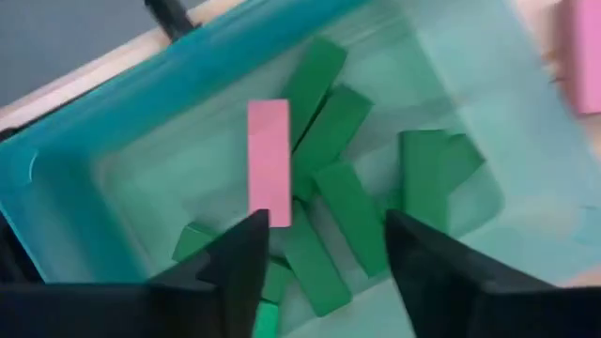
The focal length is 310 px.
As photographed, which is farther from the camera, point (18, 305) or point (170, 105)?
point (170, 105)

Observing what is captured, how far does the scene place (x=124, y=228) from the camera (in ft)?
0.654

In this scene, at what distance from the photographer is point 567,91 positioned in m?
0.195

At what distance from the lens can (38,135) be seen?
6.12 inches

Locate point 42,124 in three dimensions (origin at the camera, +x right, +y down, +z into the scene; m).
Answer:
(-0.130, -0.024, 0.151)

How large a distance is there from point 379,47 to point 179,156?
148 mm

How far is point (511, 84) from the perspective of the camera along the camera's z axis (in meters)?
0.197

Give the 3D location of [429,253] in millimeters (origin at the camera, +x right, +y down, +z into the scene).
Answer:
(32, 20, 75)

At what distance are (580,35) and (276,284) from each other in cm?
24.2

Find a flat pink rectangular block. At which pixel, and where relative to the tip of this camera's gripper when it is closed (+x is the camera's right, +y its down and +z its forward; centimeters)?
[269, 161], offset (-2.8, -2.4, 6.0)

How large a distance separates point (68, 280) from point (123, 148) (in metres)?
0.083

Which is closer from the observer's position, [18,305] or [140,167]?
[18,305]

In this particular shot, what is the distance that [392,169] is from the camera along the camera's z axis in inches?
7.80

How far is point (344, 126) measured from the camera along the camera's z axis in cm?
18.4

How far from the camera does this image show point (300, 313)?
0.205 meters

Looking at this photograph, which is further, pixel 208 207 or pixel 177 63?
pixel 208 207

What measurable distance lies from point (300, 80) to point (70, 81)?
155mm

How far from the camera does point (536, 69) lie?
19.7 cm
